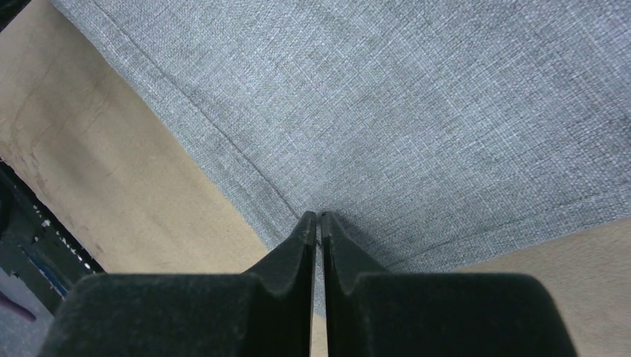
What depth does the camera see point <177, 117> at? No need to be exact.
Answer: Somewhere near 7 inches.
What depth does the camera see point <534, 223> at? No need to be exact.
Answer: Somewhere near 5 inches.
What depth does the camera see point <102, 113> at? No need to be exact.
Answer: Somewhere near 8 inches.
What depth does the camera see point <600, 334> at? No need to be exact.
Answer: Somewhere near 5 inches.
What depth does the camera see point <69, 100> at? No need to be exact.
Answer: Somewhere near 8 inches.
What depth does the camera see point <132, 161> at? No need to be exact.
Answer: Somewhere near 8 inches.
